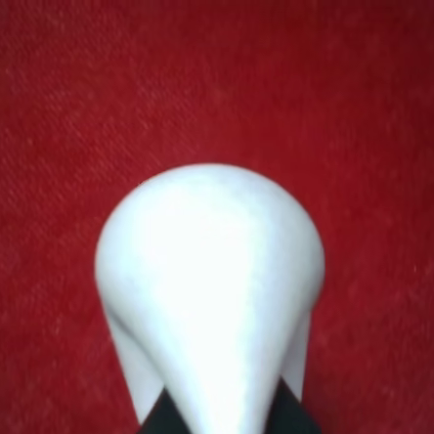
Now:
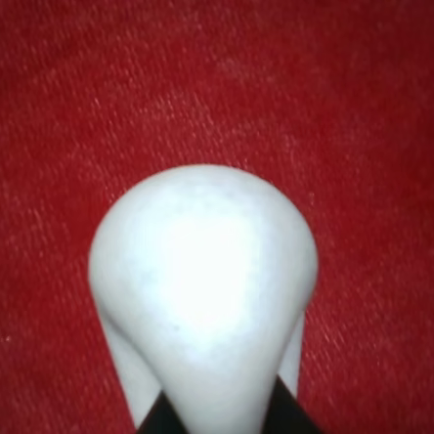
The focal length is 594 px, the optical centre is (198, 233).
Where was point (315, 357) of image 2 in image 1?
[168, 124]
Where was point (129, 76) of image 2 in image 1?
out of view
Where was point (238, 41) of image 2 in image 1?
out of view
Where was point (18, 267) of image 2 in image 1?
out of view
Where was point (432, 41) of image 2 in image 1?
out of view
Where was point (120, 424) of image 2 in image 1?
[31, 222]
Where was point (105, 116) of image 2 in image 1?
out of view
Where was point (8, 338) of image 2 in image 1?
out of view
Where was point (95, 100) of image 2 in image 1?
out of view
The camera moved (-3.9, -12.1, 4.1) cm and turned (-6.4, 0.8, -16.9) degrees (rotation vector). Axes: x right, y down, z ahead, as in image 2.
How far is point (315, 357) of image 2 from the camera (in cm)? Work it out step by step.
In image 1: (168, 124)
Lens distortion: small
Corrected for the turn = (168, 124) rotated by (6.4, -0.8, 16.9) degrees = (203, 49)
Parallax in y = 49 - 357 = -308 px
Pixels from centre = 49 - 233 = -184 px
Depth = (focal length * move down - pixels from centre * move ahead) / parallax = (594 * (-12.1) - (-184) * 4.1) / (-308) = (-7187.4 - (-754.4)) / (-308) = -6433 / (-308) = 20.9 cm
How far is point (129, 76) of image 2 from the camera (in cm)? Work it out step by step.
In image 1: out of view, so can't triangulate
Depth ~ 20.2 cm
